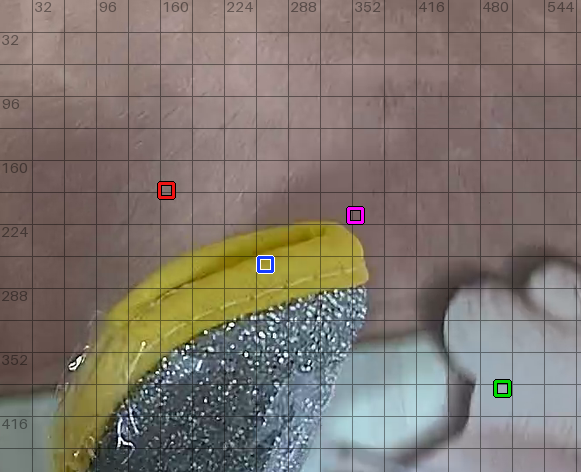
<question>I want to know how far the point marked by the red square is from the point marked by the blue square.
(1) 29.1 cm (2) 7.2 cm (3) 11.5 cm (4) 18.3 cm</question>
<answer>2</answer>
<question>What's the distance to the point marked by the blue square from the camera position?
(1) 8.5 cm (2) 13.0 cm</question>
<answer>1</answer>
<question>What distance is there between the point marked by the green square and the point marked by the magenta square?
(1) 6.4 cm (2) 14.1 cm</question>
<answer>1</answer>
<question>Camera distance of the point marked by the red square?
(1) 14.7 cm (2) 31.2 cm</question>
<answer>1</answer>
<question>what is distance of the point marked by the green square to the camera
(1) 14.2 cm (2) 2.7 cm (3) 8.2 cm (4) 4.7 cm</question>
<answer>1</answer>
